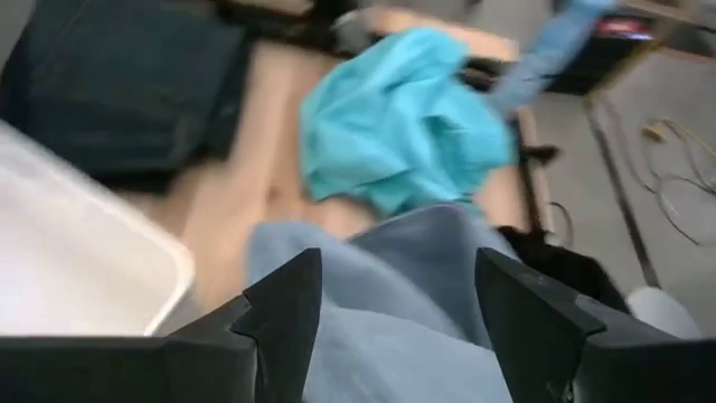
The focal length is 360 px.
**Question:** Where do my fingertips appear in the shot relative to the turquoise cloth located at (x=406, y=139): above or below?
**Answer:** In the shot, the fingertips are below the turquoise cloth located at (x=406, y=139).

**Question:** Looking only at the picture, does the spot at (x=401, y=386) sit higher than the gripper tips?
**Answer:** No.

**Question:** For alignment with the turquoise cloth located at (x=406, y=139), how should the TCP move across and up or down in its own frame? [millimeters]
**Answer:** Go 49 mm right and 36 mm down.

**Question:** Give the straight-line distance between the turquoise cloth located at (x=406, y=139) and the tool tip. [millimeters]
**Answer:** My estimate: 407 mm.

